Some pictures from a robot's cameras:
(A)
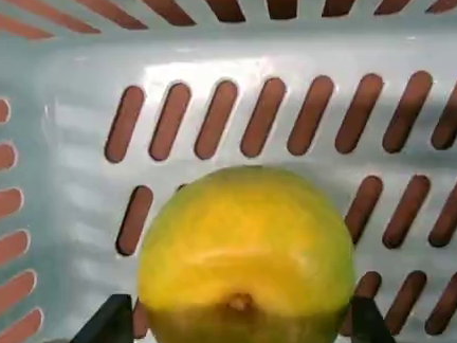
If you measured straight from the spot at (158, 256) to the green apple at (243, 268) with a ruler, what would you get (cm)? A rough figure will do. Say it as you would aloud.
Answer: three centimetres
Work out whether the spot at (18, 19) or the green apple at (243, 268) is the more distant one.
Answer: the spot at (18, 19)
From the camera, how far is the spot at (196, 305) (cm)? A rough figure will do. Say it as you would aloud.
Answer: thirteen centimetres
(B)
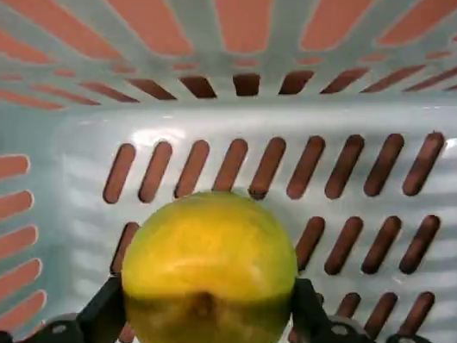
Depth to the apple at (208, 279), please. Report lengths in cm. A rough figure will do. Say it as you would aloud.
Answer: twelve centimetres
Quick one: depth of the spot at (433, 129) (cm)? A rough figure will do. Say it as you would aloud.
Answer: eighteen centimetres
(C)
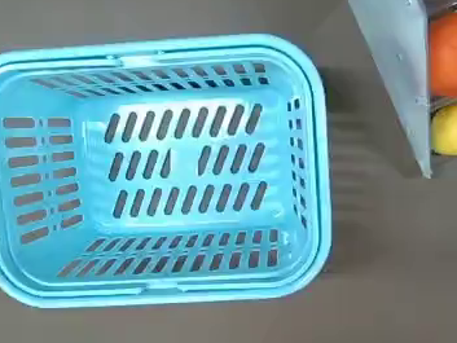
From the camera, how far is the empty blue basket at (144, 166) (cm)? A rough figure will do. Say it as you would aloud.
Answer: sixty-four centimetres
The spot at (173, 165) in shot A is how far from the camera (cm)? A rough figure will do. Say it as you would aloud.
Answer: twenty centimetres
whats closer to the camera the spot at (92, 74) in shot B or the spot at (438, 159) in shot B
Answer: the spot at (92, 74) in shot B
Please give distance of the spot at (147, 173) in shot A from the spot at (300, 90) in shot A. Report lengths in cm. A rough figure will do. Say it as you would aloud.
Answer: eight centimetres
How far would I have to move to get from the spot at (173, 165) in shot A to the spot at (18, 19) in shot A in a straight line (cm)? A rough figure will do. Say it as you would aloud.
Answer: eight centimetres
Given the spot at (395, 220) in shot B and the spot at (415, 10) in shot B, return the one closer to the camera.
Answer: the spot at (415, 10) in shot B
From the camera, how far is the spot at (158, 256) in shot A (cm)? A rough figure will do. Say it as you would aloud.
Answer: fourteen centimetres
